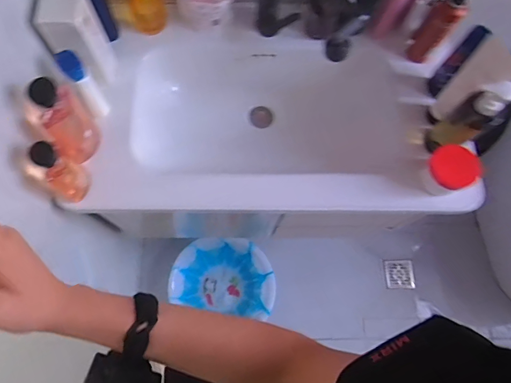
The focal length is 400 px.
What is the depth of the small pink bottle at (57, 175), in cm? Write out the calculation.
Opposite edges: (26, 153), (86, 194)
True span ≈ 12.2 cm
Apparent span = √((86 - 26)² + (194 - 153)²) = 73 px
Depth = focal length · true span / apparent span = 400 · 12.2 / 73 = 66.8 cm
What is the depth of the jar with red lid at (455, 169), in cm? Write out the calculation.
Opposite edges: (422, 173), (483, 173)
True span ≈ 11.1 cm
Apparent span = 483 - 422 = 61 px
Depth = focal length · true span / apparent span = 400 · 11.1 / 61 = 72.8 cm
